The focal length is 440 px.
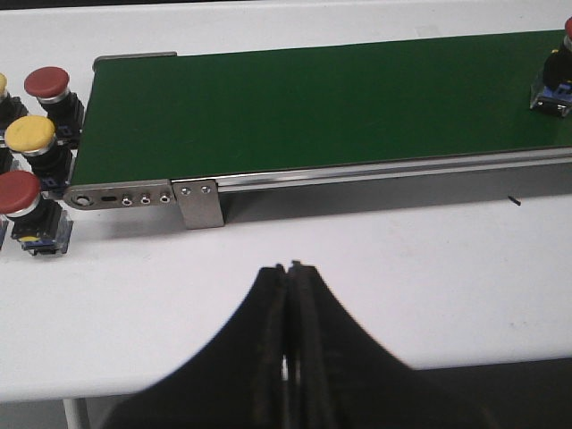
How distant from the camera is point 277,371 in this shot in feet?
0.244

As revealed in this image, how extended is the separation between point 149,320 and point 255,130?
0.577 feet

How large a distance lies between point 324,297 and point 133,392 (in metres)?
0.286

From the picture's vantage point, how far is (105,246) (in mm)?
386

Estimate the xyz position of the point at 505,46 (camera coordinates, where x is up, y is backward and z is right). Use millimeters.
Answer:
(147, -437, 216)

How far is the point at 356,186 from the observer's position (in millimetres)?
426

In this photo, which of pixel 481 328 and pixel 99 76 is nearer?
pixel 481 328

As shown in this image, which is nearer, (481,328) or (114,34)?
(481,328)

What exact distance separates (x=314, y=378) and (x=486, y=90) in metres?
0.392

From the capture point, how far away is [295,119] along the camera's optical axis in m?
0.378

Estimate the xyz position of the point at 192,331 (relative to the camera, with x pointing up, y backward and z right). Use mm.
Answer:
(-107, -343, -73)

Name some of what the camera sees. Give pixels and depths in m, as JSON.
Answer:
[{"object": "yellow button", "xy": [31, 134], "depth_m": 0.362}]

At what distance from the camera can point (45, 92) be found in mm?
391

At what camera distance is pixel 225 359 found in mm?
73

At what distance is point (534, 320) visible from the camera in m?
0.348

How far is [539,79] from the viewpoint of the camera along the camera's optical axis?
389 millimetres

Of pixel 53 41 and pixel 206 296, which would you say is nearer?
pixel 206 296

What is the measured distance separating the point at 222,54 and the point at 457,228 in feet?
0.901
